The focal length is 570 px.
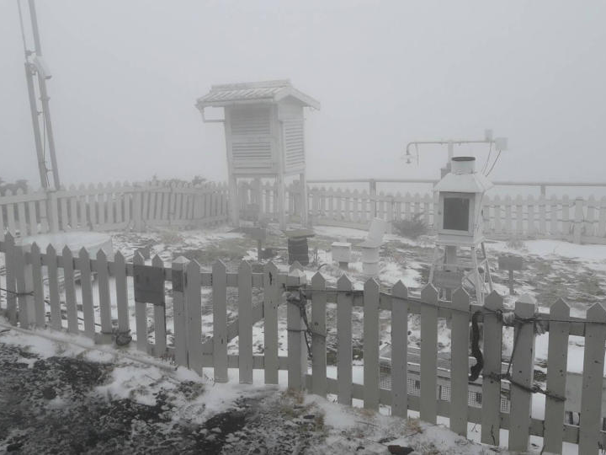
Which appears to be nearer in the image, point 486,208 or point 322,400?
point 322,400

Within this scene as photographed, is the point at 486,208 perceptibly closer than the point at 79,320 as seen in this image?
No

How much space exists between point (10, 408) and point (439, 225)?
478 centimetres

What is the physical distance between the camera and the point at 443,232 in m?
6.75

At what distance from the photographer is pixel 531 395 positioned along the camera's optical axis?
3.58m

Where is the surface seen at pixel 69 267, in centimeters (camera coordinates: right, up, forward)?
(-216, -37, 529)

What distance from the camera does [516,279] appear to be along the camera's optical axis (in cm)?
900

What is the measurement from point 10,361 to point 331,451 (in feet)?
10.1

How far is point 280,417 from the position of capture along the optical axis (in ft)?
13.2

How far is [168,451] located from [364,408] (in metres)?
1.40

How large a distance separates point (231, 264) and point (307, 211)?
18.6 ft

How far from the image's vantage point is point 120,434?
12.5 ft

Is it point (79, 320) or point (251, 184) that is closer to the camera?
point (79, 320)

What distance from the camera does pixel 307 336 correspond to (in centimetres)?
458

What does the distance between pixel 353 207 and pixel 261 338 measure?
30.3 ft

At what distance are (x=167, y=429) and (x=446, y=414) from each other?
6.21ft

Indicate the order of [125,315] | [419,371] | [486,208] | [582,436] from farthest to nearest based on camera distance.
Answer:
[486,208], [125,315], [419,371], [582,436]

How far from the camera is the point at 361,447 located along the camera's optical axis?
3636mm

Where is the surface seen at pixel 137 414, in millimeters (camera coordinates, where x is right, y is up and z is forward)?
(-1188, -1340, 4101)

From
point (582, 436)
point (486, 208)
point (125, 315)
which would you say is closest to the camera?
point (582, 436)

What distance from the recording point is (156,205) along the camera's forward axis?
1425cm

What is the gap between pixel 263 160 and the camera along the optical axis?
14022 millimetres

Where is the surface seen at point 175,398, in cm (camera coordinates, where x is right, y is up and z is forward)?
(-97, -130, 434)
